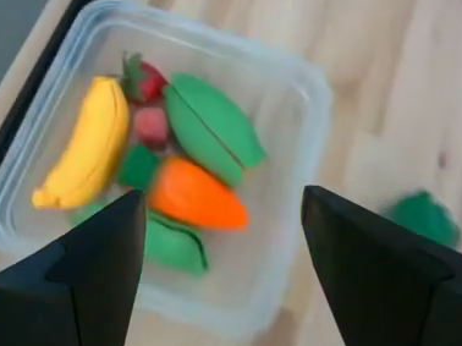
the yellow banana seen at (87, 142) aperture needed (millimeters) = 36
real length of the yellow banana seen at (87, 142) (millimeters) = 89
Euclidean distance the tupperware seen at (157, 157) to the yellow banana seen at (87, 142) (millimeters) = 47
